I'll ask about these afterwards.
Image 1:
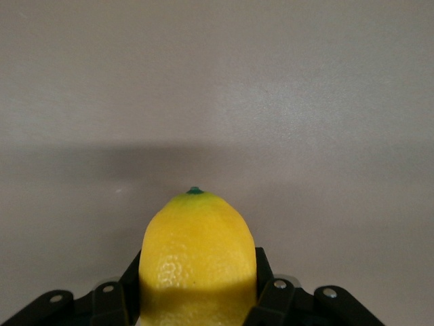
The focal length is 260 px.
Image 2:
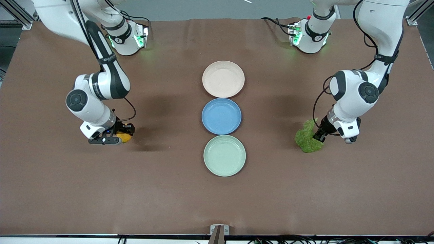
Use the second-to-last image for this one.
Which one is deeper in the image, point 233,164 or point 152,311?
point 233,164

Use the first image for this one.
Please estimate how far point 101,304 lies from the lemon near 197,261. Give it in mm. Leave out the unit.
40

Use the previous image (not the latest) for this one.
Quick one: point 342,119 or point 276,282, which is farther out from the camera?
point 342,119

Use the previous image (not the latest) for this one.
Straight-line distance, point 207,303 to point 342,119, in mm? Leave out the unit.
170

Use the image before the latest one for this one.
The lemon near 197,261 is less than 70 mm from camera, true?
No

